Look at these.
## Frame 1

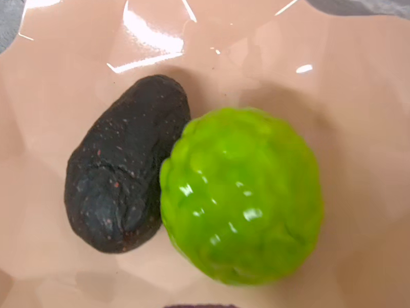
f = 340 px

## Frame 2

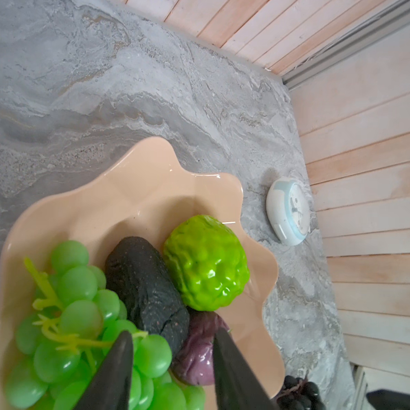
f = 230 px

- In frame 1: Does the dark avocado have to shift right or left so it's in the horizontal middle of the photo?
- right
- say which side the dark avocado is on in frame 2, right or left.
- left
